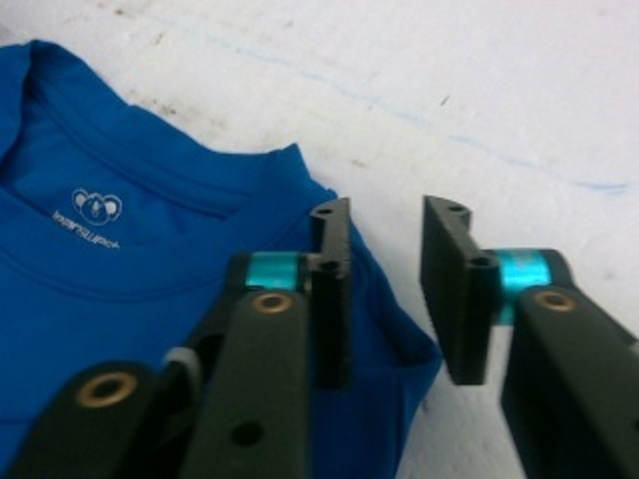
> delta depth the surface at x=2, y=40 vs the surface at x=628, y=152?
7.3cm behind.
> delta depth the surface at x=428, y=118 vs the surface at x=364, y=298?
3.3cm behind.
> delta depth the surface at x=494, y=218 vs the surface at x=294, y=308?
5.6cm behind.
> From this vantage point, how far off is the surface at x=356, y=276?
Roughly 11.4cm from the viewpoint.
